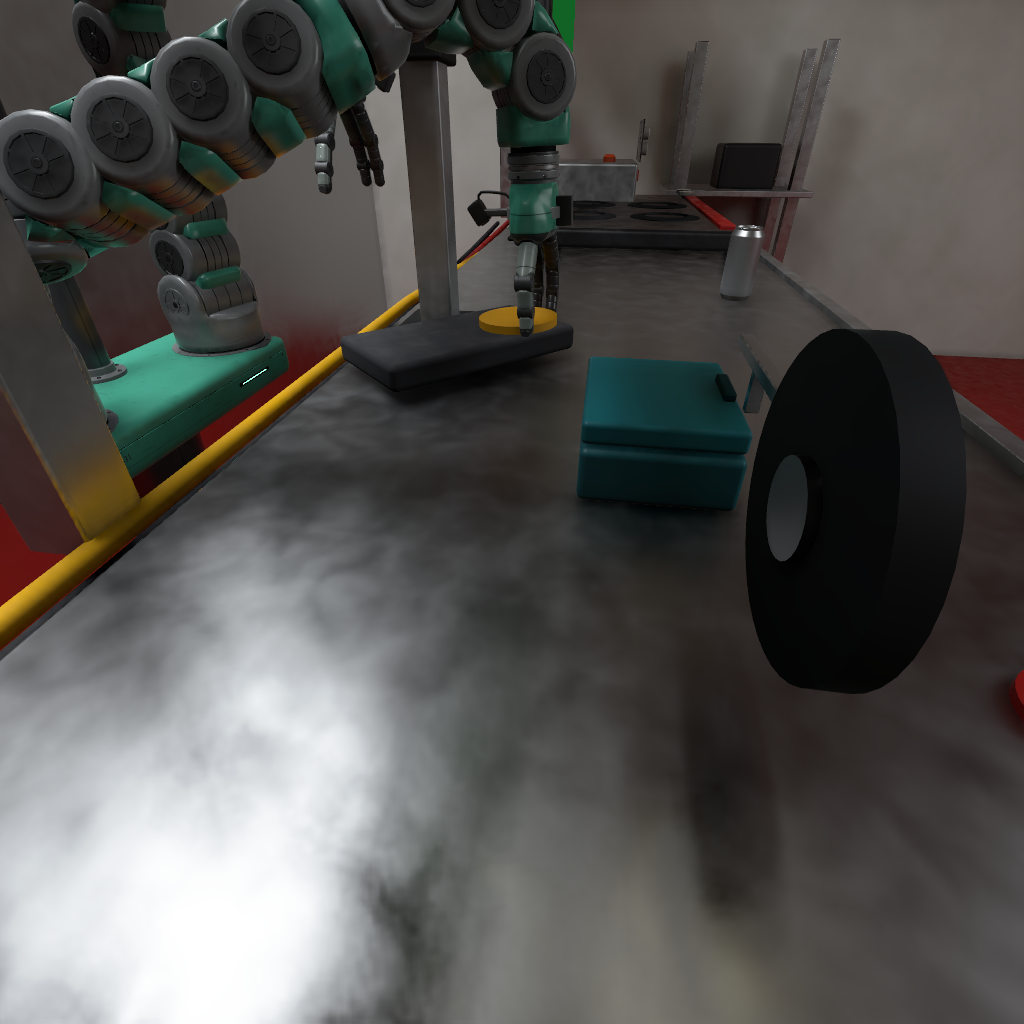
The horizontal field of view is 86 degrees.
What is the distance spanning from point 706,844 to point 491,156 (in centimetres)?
399.5

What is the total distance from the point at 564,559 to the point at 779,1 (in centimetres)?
387.3

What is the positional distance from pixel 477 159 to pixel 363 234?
870mm

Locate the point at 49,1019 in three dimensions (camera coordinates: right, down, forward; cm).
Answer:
(-19.7, 21.6, 23.3)

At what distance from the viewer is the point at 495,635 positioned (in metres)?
0.41

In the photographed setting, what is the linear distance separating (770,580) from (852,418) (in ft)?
0.38

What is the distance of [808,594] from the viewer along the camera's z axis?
266 mm

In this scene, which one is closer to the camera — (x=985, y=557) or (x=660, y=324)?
(x=985, y=557)

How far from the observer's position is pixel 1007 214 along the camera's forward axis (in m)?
3.23

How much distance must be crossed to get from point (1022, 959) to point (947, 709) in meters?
0.14

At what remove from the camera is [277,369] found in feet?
3.75

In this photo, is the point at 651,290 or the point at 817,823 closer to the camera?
the point at 817,823

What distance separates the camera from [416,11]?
49.5 centimetres

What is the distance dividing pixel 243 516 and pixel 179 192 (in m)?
0.32

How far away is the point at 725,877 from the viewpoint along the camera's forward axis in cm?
27.8

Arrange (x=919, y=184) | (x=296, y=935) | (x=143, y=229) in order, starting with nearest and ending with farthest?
(x=296, y=935) < (x=143, y=229) < (x=919, y=184)

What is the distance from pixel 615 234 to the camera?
1758mm

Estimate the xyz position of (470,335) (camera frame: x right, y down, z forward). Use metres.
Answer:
(-0.065, -0.276, 0.855)

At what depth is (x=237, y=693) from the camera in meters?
0.37

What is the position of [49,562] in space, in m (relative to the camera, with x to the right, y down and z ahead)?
(-1.384, 0.151, 1.638)

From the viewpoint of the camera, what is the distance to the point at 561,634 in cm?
41.4

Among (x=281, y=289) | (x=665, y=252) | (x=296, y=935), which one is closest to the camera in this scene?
(x=296, y=935)
